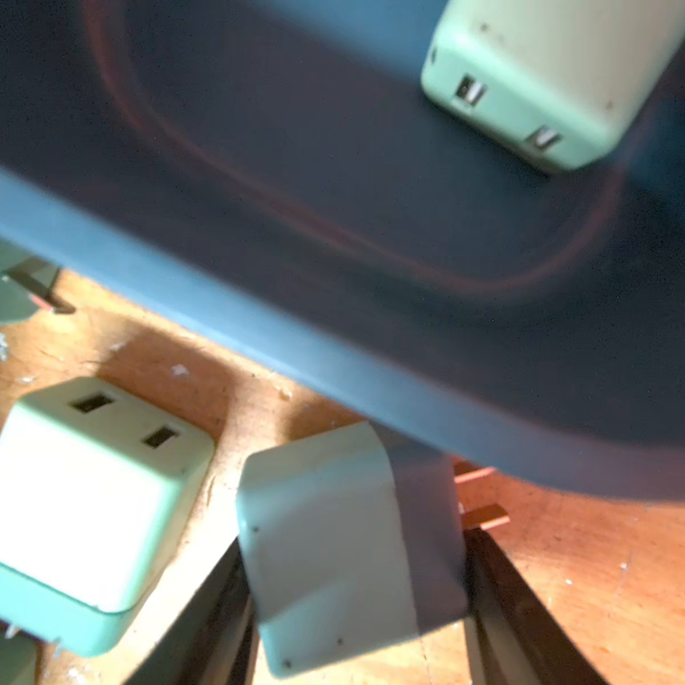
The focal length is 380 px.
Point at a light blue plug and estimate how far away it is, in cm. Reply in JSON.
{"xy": [325, 522], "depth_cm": 7.6}
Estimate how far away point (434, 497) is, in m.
0.08
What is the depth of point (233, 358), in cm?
10.5
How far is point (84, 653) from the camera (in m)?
0.09
